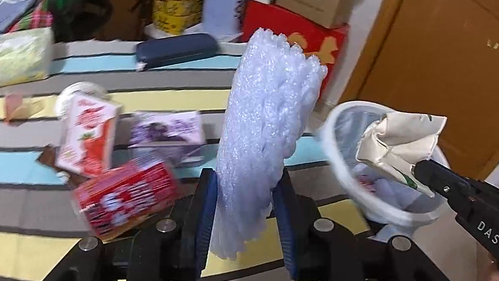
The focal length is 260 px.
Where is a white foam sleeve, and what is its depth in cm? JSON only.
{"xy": [267, 120], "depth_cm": 10.4}
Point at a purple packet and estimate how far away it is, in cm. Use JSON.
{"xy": [169, 131], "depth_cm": 24.2}
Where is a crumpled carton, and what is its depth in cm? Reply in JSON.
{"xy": [398, 139], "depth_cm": 16.4}
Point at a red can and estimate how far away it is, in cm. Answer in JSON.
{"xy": [127, 199], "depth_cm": 16.9}
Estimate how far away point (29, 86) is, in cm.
28.1
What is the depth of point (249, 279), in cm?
17.8
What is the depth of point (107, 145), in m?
0.20
